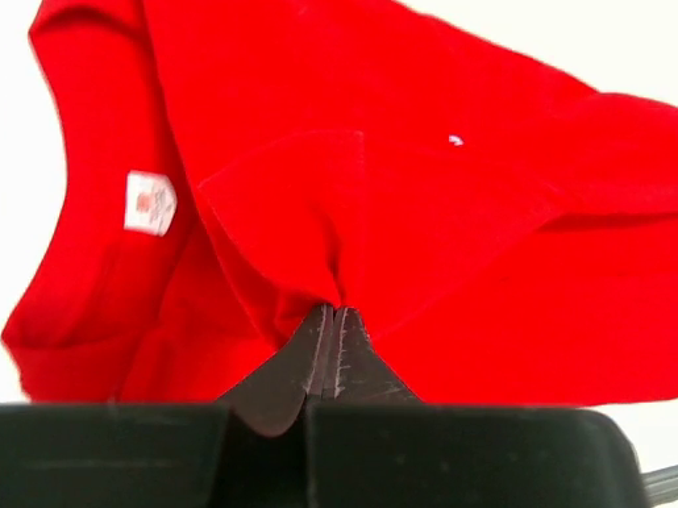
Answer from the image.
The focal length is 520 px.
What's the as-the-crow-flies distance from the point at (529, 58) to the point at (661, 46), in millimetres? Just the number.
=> 123
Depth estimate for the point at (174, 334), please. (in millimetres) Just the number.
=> 261
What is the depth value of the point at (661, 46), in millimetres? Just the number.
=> 358
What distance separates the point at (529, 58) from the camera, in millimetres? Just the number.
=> 314
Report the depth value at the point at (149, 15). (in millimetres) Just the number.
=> 229
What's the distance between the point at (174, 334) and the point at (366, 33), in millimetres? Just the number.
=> 185
